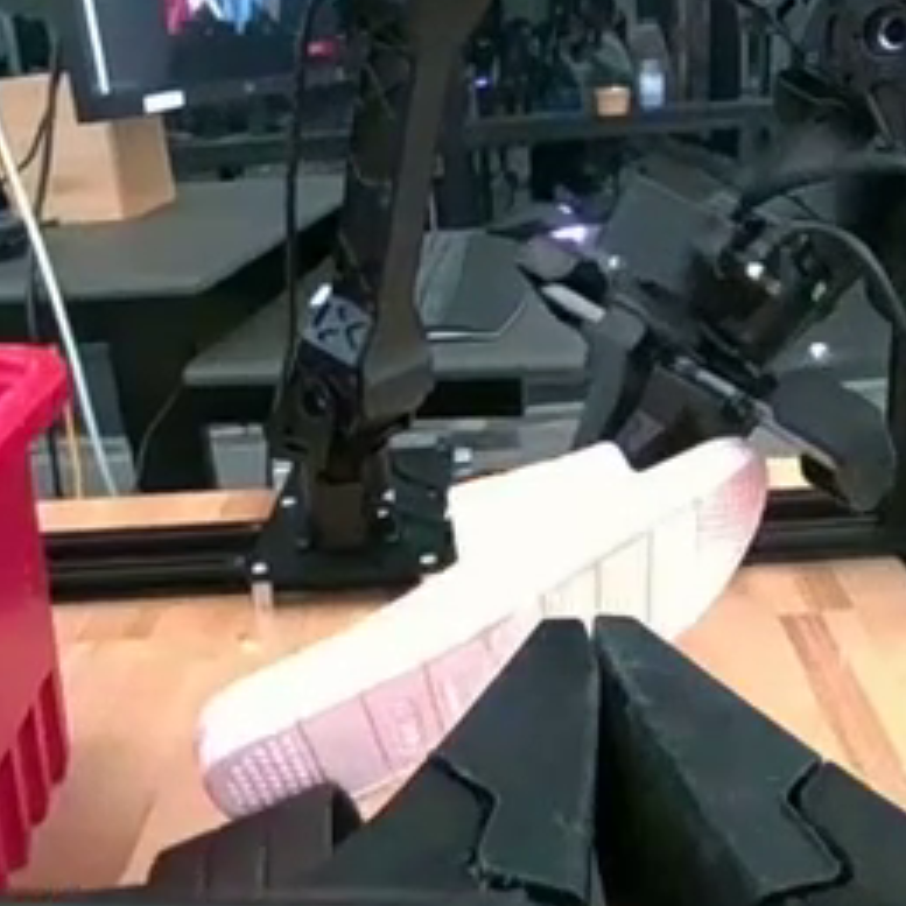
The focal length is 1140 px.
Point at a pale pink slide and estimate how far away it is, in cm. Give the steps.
Location: (592, 536)
Endpoints: (201, 753), (762, 459)
Size in the image = √((762 - 201)² + (753 - 459)²) = 633 px
Physical size ≈ 24.7 cm
Depth = focal length × physical size / size in the image = 1140 × 24.7 / 633 = 44.5 cm
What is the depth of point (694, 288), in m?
0.438
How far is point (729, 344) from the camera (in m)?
0.455
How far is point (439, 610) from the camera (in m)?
0.426
